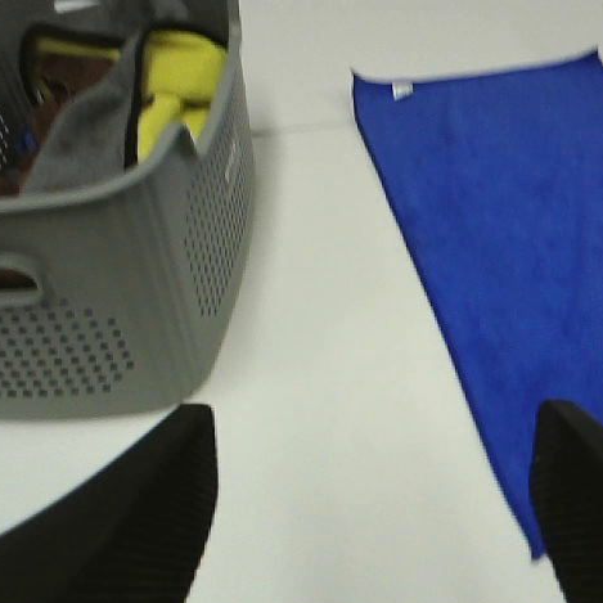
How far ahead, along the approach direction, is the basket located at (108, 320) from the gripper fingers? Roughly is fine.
approximately 26 cm
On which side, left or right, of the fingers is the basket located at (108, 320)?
left
